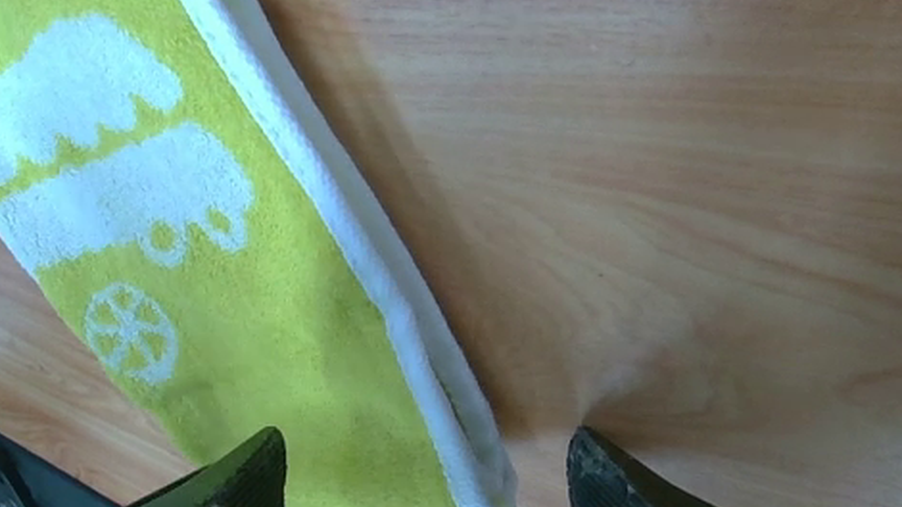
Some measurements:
Is my end effector aligned on the towel at x=73, y=41 inside 3.9 cm?
[A] Yes
[B] No
[B] No
how far do the fingers have to go forward to get to the towel at x=73, y=41
[A] 6.2 cm
[B] 12.5 cm
[A] 6.2 cm
